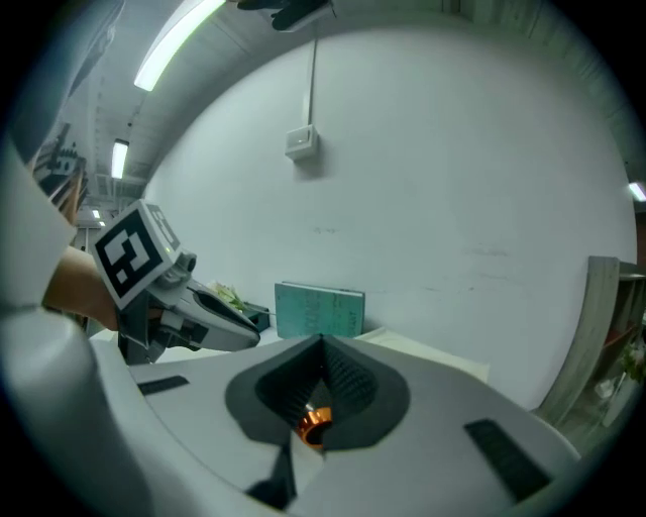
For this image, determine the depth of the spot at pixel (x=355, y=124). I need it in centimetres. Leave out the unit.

35.2

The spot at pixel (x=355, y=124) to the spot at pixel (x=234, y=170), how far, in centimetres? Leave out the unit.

50.7

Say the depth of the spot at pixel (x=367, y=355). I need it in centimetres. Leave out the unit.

7.4

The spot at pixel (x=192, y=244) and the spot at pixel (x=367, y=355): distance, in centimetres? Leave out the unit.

99.6

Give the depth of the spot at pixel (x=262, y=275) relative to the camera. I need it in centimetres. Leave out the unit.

49.5

